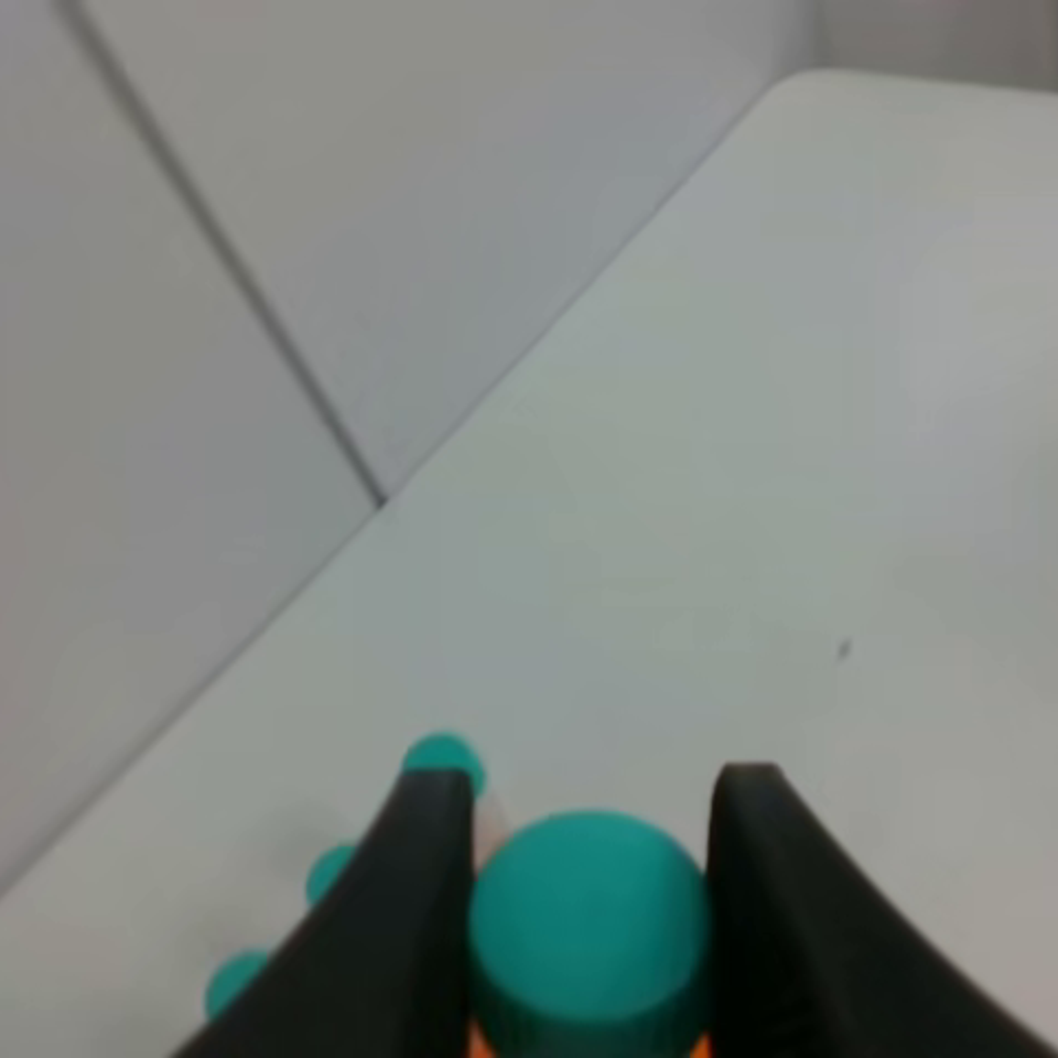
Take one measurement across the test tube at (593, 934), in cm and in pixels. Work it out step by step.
Actual size ≈ 1.9 cm
Opposite edges: (468, 934), (710, 934)
Size in pixels = 710 − 468 = 242 px
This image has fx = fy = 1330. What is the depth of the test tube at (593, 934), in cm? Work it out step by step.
Depth = focal length × actual size / size in pixels = 1330 × 1.9 / 242 = 10.4 cm
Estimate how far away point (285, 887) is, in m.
0.47
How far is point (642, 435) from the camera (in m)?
0.58
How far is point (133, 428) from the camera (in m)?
0.49
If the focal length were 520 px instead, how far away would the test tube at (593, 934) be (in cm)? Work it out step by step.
Depth = focal length × actual size / size in pixels = 520 × 1.9 / 242 = 4.1 cm
